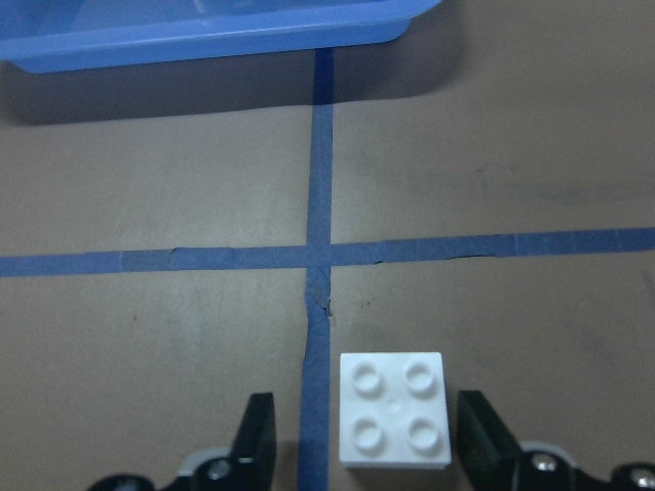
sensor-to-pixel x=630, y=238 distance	0.178 m
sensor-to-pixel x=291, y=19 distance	0.213 m
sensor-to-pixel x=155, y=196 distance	0.218 m
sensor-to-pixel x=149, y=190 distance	0.220 m
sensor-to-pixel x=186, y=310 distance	0.188 m
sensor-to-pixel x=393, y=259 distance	0.187 m
